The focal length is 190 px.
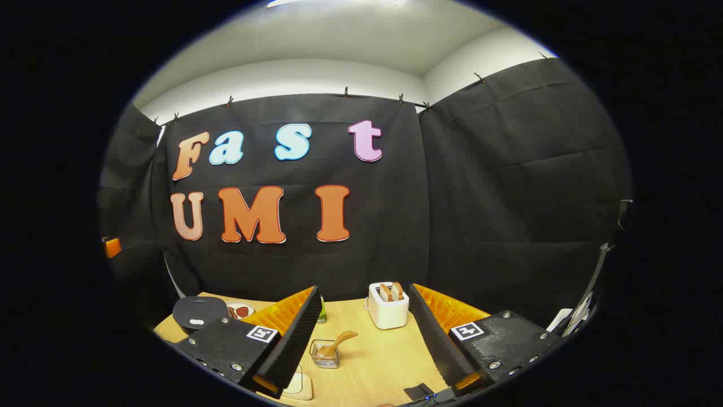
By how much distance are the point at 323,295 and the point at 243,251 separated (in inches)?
19.49

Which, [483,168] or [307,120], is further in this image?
[307,120]

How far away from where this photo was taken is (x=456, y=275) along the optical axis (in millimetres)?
753

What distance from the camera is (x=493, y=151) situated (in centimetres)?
61.0

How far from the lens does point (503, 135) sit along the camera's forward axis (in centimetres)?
54.8

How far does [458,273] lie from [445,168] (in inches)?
24.78

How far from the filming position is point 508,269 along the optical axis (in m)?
0.513

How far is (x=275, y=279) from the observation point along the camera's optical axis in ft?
2.548

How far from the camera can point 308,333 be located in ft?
0.308

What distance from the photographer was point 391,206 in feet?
3.028

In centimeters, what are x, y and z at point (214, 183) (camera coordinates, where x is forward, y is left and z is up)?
(69.1, 76.4, 14.1)

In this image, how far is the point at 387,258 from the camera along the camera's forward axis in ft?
2.989

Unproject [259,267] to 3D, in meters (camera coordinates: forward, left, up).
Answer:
(0.756, 0.521, -0.345)

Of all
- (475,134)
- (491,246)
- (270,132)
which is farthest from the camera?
(270,132)

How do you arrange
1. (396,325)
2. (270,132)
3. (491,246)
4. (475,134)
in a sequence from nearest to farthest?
(396,325) < (491,246) < (475,134) < (270,132)

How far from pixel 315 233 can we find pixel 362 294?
0.464 m

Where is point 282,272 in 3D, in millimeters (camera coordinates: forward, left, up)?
(788, 405, -370)

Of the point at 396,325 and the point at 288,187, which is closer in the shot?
the point at 396,325

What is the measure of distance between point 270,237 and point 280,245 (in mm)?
68

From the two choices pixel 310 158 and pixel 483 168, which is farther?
pixel 310 158

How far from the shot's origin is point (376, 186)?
35.81 inches

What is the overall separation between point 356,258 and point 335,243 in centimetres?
14.1

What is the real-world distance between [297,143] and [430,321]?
935mm
